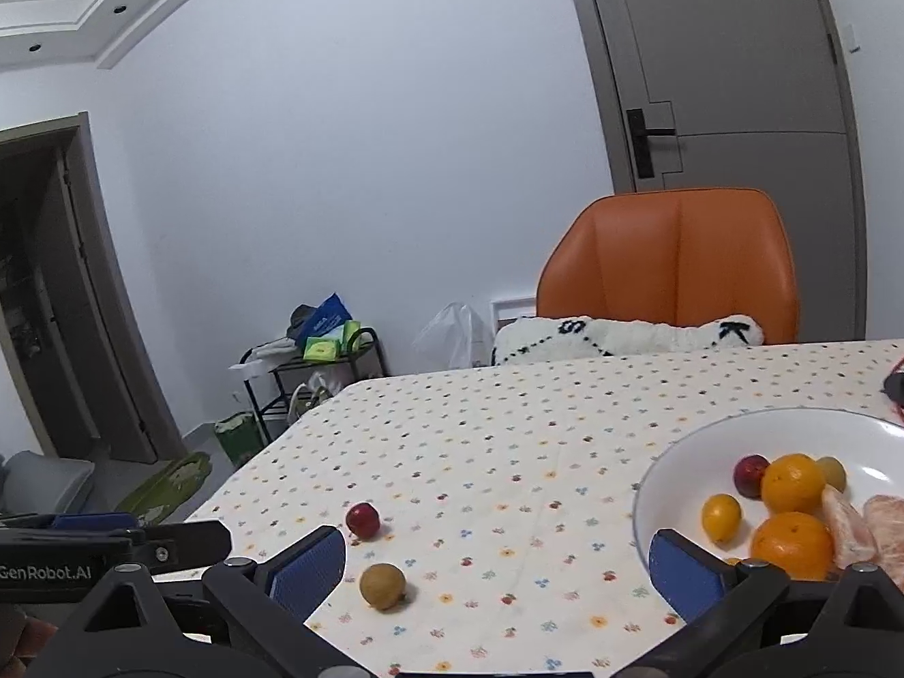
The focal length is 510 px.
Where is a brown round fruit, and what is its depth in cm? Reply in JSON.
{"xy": [382, 586], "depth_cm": 26.6}
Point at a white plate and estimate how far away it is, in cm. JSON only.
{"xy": [903, 437], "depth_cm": 23.9}
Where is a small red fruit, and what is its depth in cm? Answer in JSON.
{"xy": [362, 520], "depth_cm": 33.2}
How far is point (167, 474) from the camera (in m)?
2.284
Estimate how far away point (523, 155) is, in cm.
155.9
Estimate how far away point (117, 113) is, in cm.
180.5
